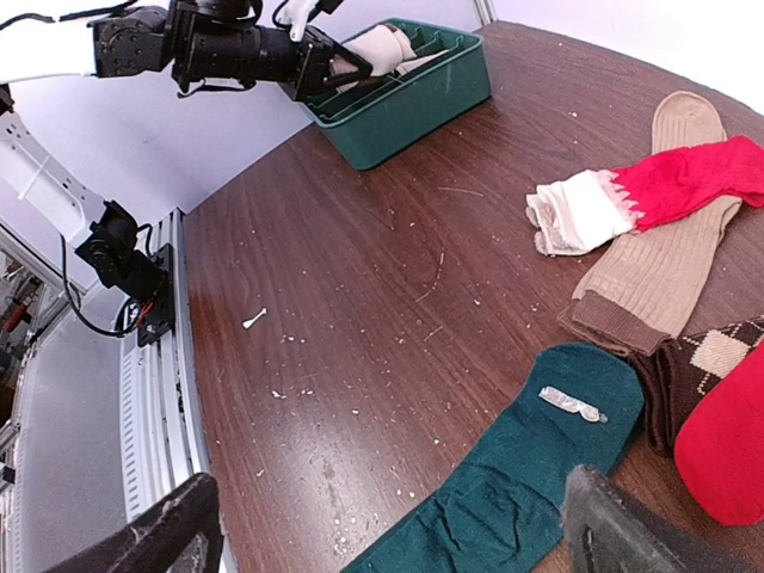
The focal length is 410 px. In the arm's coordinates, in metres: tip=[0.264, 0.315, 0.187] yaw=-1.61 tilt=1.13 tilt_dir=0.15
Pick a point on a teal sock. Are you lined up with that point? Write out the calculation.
Teal sock: at (492, 519)
Going straight down, the gripper lands at: (491, 530)
Offset right in the picture ≈ 0.001 m
Offset up in the picture ≈ 0.007 m
Picture right, in the arm's axes = (cos(yaw), sin(yaw)) = (cos(-1.61), sin(-1.61)) = (-0.039, -0.999)
Picture up, in the arm's axes = (-sin(yaw), cos(yaw)) = (0.999, -0.039)
Move = offset right × picture right + offset up × picture up = 0.001 × (-0.039, -0.999) + 0.007 × (0.999, -0.039) = (0.007, -0.001) m
Target = tip + move = (0.264, 0.315) + (0.007, -0.001) = (0.271, 0.314) m
Distance to move = √(0.007² + (-0.001)²) = 0.007 m
Lined up (within 0.02 m)? 0.007 < 0.02, so yes
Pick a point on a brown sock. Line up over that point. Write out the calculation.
Brown sock: at (646, 283)
Going straight down, the gripper lands at: (491, 530)
Offset right in the picture ≈ 0.140 m
Offset up in the picture ≈ 0.148 m
Picture right, in the arm's axes = (cos(yaw), sin(yaw)) = (cos(-1.61), sin(-1.61)) = (-0.039, -0.999)
Picture up, in the arm's axes = (-sin(yaw), cos(yaw)) = (0.999, -0.039)
Move = offset right × picture right + offset up × picture up = 0.140 × (-0.039, -0.999) + 0.148 × (0.999, -0.039) = (0.142, -0.146) m
Target = tip + move = (0.264, 0.315) + (0.142, -0.146) = (0.406, 0.169) m
Distance to move = √(0.142² + (-0.146)²) = 0.204 m
Lined up to begin with (within 0.02 m)? 0.204 ≥ 0.02, so no
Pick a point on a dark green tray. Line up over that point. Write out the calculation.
Dark green tray: at (373, 124)
Going straight down, the gripper lands at: (491, 530)
Offset right in the picture ≈ -0.061 m
Offset up in the picture ≈ 0.405 m
Picture right, in the arm's axes = (cos(yaw), sin(yaw)) = (cos(-1.61), sin(-1.61)) = (-0.039, -0.999)
Picture up, in the arm's axes = (-sin(yaw), cos(yaw)) = (0.999, -0.039)
Move = offset right × picture right + offset up × picture up = -0.061 × (-0.039, -0.999) + 0.405 × (0.999, -0.039) = (0.407, 0.045) m
Target = tip + move = (0.264, 0.315) + (0.407, 0.045) = (0.671, 0.360) m
Distance to move = √(0.407² + 0.045²) = 0.409 m
Lined up to begin with (within 0.02 m)? 0.409 ≥ 0.02, so no
